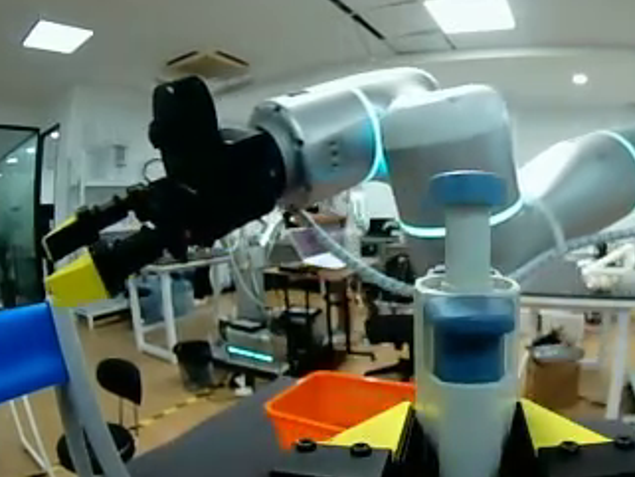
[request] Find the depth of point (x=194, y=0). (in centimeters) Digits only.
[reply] 269.4
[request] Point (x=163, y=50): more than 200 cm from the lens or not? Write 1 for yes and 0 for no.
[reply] 1
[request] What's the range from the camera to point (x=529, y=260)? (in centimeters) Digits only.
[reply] 29.8
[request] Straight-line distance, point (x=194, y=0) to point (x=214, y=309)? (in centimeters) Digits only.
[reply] 288.3
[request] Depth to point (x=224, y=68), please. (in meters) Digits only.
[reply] 4.188
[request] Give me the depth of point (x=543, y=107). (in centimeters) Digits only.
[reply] 448.5
